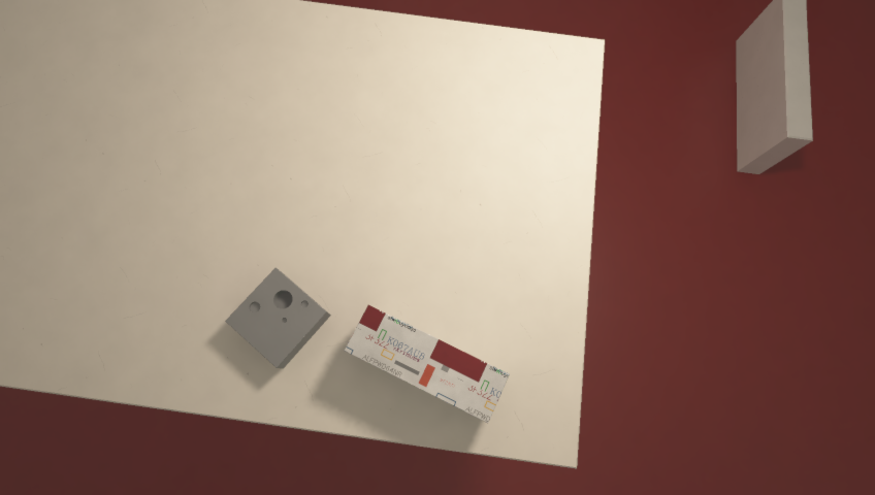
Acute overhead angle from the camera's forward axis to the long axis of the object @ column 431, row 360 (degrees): 68 degrees
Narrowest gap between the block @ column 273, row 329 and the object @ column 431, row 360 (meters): 0.055 metres
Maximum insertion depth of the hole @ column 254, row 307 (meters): 0.006 metres
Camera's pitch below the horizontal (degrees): 75 degrees
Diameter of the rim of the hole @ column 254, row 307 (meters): 0.016 metres
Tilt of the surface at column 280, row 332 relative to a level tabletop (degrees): 0 degrees
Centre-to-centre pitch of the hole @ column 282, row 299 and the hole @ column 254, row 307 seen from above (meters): 0.041 metres
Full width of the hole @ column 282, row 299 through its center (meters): 0.028 metres
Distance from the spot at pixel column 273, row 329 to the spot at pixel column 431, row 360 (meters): 0.232 metres
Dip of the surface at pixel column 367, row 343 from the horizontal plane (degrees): 0 degrees
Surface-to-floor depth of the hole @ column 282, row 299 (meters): 0.015 metres
